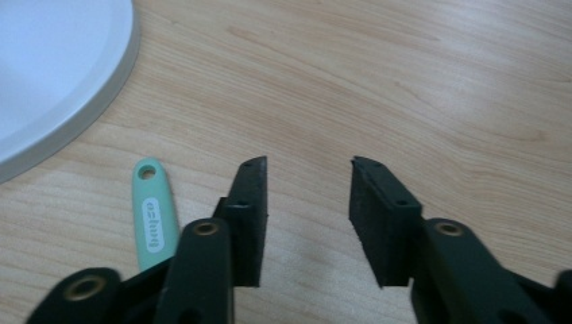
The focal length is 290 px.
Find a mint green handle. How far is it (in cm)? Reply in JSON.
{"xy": [154, 216], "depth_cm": 12.6}
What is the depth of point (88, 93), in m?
0.146
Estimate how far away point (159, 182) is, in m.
0.134
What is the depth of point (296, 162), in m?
0.153
